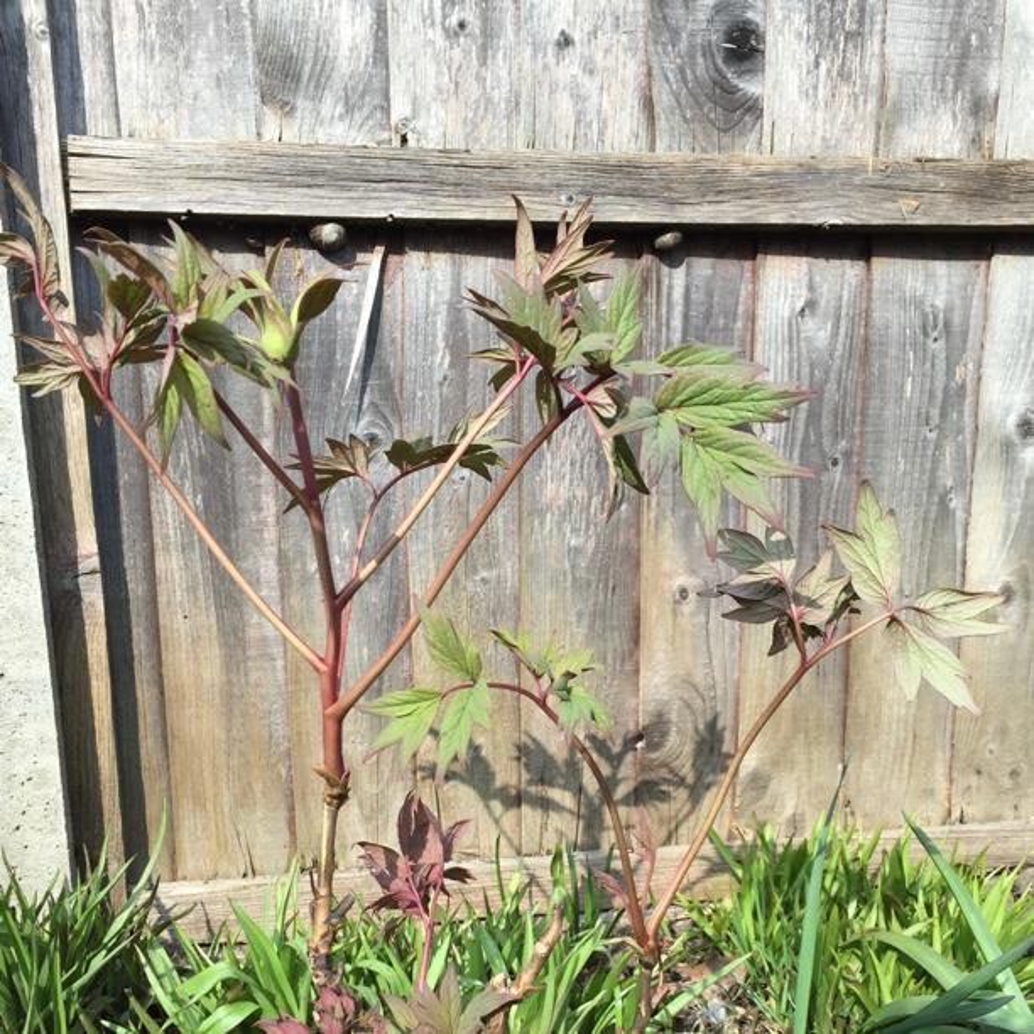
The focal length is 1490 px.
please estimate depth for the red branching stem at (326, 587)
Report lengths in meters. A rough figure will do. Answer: 1.5 metres
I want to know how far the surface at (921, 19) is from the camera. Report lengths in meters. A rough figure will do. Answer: 2.0 metres
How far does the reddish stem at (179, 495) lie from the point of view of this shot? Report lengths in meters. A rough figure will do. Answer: 1.5 metres
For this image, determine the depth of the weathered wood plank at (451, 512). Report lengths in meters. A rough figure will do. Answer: 2.0 metres
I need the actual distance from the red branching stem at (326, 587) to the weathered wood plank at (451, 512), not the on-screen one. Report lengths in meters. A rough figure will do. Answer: 0.5 metres
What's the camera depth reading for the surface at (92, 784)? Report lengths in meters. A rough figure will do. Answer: 2.0 metres
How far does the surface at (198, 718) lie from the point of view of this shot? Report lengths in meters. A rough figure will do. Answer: 2.0 metres
